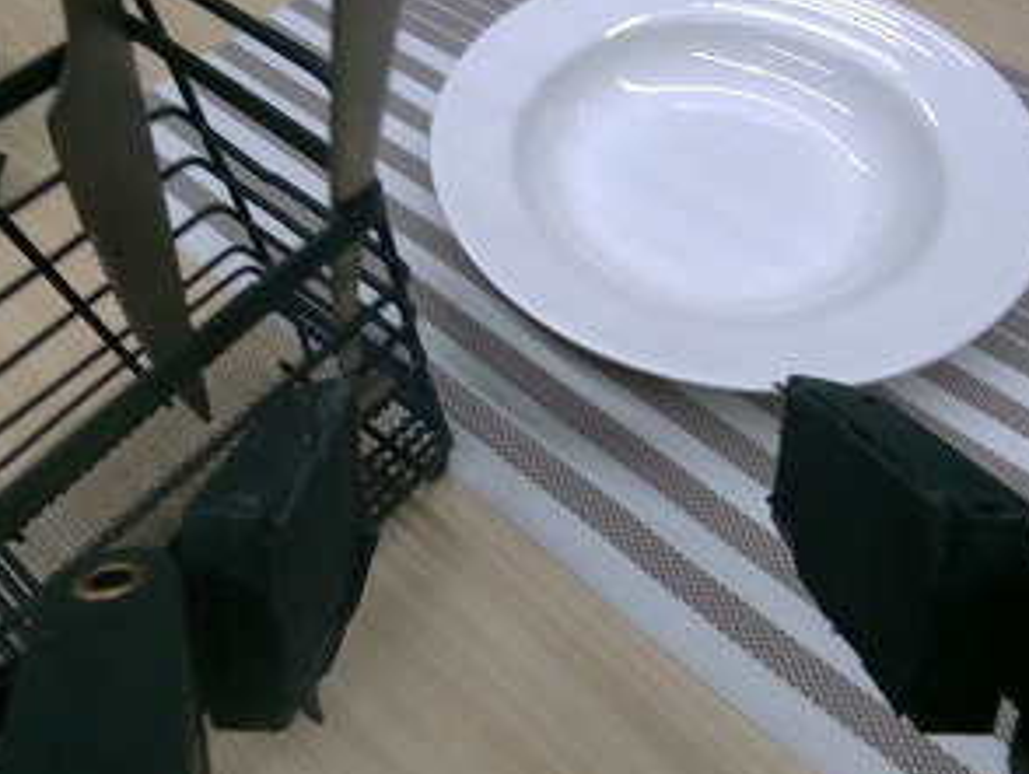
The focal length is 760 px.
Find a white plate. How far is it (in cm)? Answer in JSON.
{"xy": [743, 176], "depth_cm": 29.2}
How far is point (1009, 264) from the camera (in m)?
0.23
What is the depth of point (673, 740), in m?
0.20
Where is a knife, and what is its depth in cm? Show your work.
Position in the image: (99, 124)
Edge pixels: (64, 169), (153, 150)
Size in pixels = √((153 − 64)² + (169 − 150)²) = 91 px
True size ≈ 1.9 cm
Depth = focal length × true size / size in pixels = 760 × 1.9 / 91 = 15.9 cm
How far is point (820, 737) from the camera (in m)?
0.20
